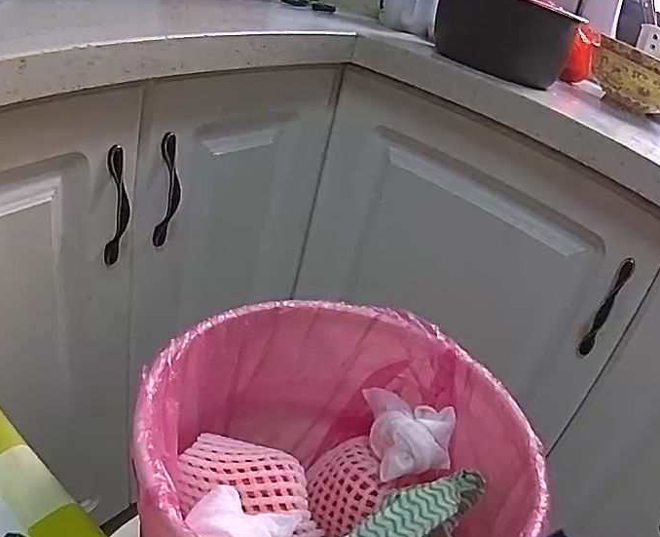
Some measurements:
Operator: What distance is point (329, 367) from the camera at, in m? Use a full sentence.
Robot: The range from the camera to point (329, 367) is 0.43 metres.
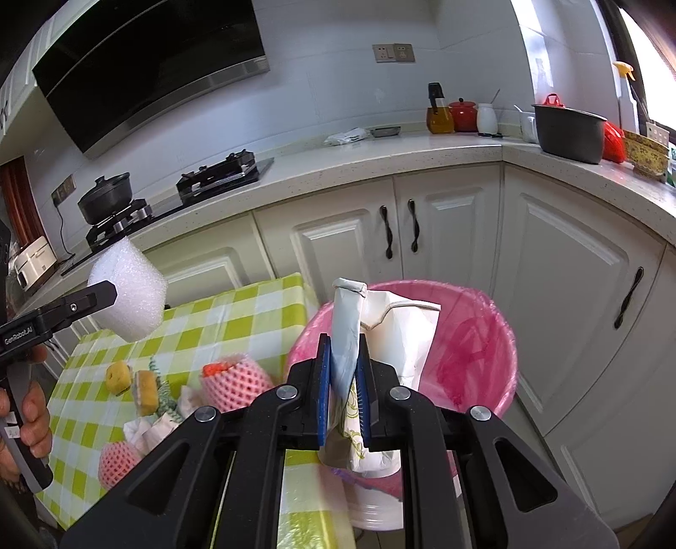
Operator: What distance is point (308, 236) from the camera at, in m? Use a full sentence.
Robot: The range from the camera to point (308, 236) is 0.55 metres.
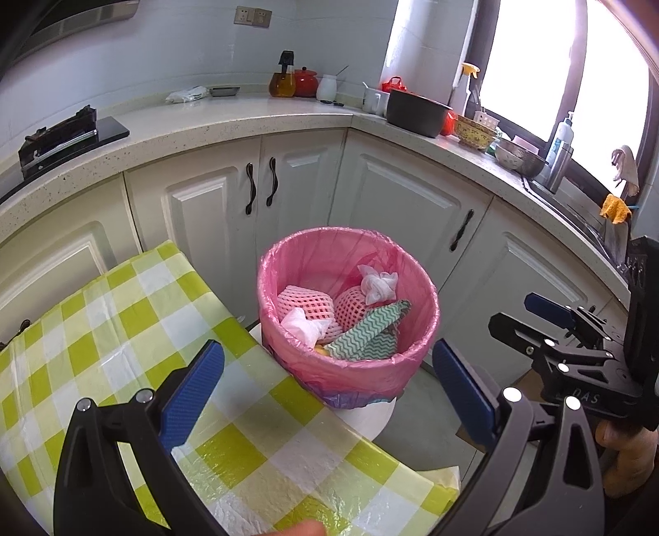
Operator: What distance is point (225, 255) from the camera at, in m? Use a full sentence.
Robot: The range from the camera to point (225, 255) is 0.60 metres.
